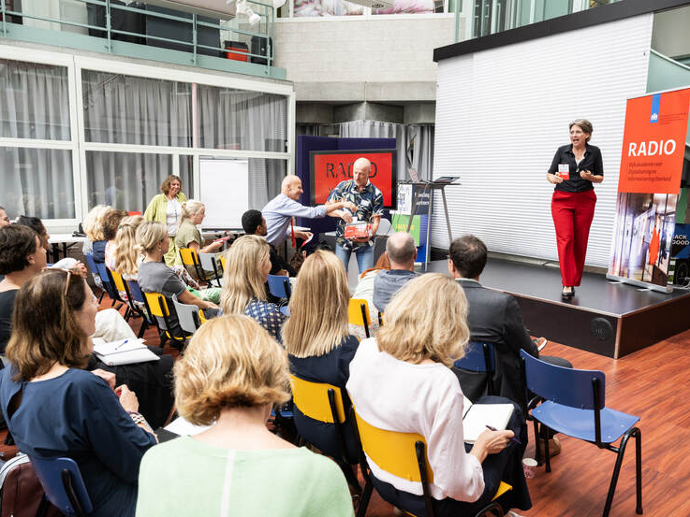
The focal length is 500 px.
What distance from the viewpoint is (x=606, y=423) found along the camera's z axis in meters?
2.34

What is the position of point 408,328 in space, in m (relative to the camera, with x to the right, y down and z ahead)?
(0.20, 0.23, 1.62)

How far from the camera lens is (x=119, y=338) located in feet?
10.1

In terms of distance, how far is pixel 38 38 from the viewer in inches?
260

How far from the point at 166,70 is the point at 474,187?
503 cm

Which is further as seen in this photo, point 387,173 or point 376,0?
point 387,173

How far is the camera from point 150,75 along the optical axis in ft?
24.2

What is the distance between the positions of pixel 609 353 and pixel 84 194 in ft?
22.5

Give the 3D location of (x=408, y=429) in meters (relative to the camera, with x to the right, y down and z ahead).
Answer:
(0.19, 0.52, 1.53)

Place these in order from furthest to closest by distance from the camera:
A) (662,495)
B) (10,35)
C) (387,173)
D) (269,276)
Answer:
1. (387,173)
2. (10,35)
3. (269,276)
4. (662,495)

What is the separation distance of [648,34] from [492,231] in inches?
122

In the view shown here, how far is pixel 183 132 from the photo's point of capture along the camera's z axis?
26.1 feet

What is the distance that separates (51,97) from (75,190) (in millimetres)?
1292

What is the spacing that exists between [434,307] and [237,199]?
7.05 meters

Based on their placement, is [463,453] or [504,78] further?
[504,78]

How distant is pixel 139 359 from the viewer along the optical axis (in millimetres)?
2598

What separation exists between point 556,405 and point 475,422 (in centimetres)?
86

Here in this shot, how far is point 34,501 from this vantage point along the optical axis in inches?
64.9

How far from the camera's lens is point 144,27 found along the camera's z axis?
7.66 meters

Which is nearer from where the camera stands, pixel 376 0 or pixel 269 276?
pixel 269 276

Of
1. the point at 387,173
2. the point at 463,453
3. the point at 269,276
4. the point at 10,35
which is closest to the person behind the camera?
the point at 463,453

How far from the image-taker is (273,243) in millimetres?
5079

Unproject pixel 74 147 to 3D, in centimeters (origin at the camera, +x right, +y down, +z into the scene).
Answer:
(-383, -158, 700)
